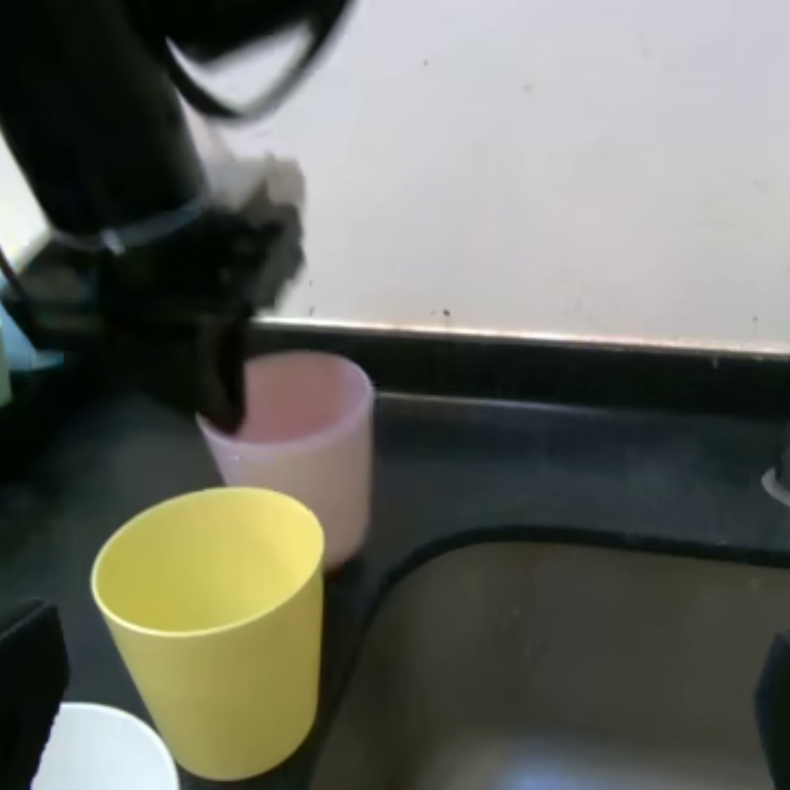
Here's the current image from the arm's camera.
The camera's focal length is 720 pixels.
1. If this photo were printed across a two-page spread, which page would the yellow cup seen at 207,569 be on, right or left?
left
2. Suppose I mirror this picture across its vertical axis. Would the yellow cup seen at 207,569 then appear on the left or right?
right
